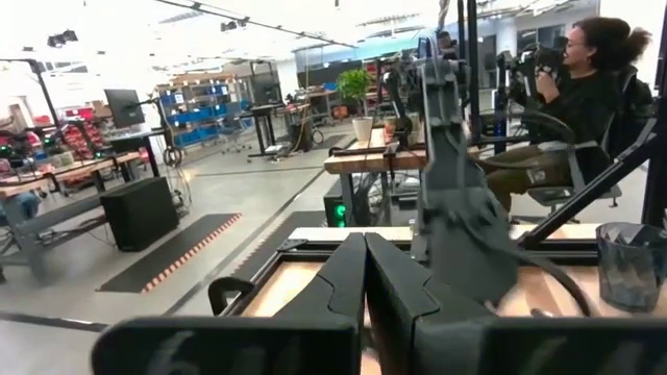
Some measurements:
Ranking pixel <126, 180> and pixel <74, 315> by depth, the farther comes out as pixel <126, 180>.
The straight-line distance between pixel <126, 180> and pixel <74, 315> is 1.81 m.
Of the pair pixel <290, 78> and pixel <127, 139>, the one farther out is pixel <290, 78>.
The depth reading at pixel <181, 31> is 5.15 m.
